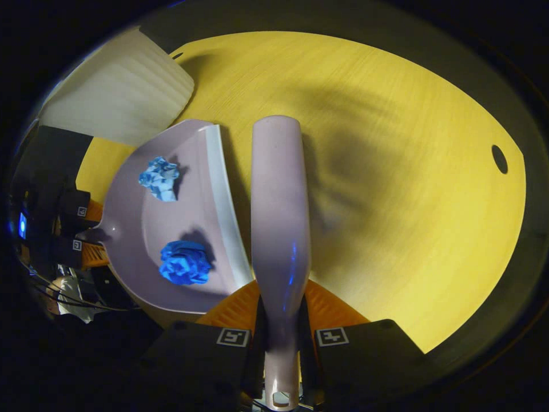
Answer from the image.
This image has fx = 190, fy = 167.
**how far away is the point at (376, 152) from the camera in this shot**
15.8 cm

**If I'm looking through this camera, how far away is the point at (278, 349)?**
8.3 cm

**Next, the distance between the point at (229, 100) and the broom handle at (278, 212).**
20.4 cm

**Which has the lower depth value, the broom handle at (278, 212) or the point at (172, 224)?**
The broom handle at (278, 212)

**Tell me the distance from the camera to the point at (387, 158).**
15.4 cm

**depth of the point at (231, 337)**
5.9 cm

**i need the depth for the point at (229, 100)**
20.5 cm

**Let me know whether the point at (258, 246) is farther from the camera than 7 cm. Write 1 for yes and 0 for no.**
1

